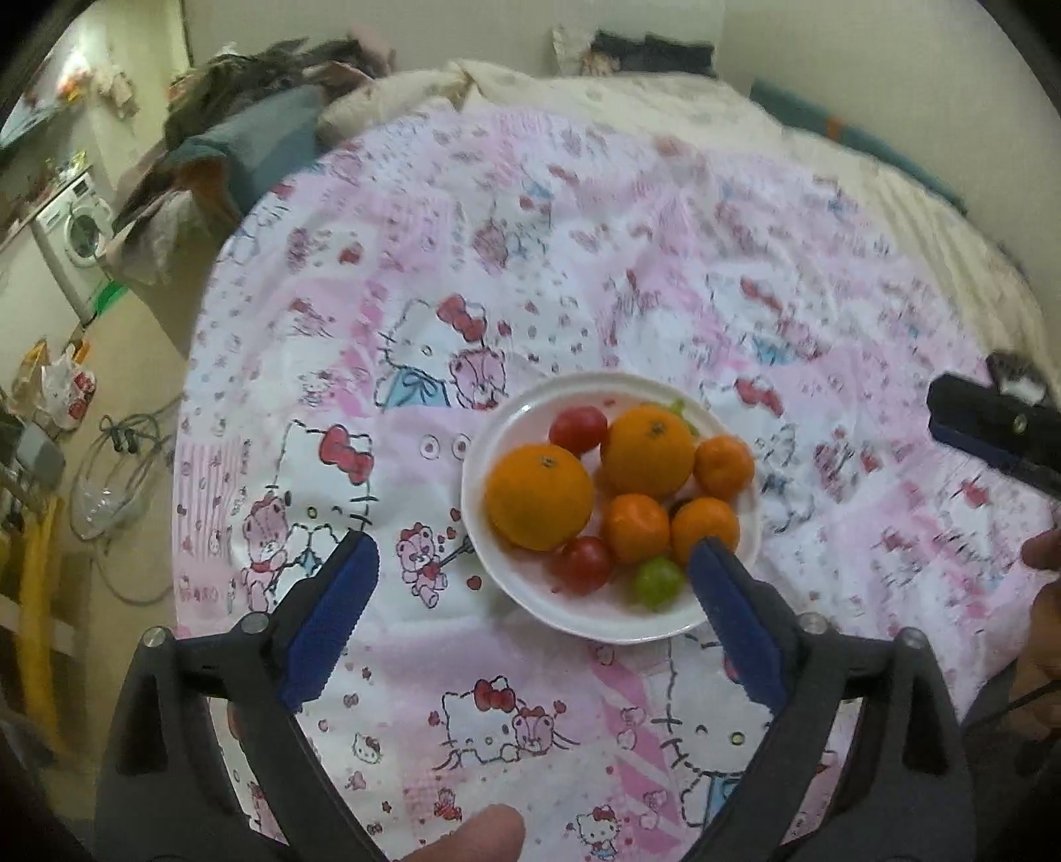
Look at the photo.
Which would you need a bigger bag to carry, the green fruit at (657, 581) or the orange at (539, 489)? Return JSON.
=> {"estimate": "the orange"}
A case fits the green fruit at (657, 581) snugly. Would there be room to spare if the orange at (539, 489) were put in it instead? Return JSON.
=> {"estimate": "no"}
